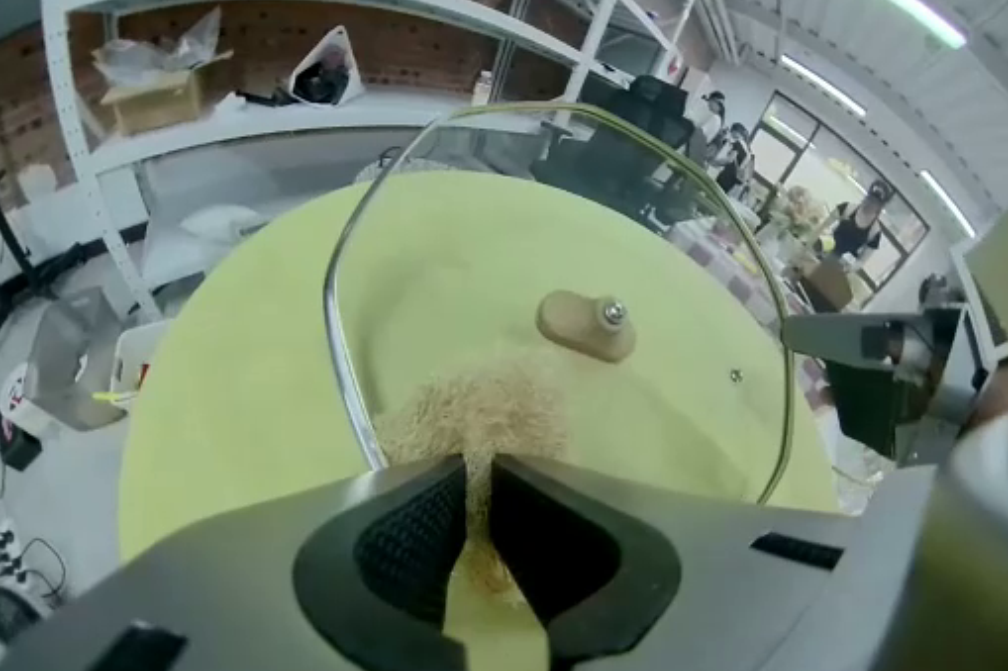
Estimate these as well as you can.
The physical width of the knob comes out to 0.037 metres.
The knob is at a depth of 0.183 metres.
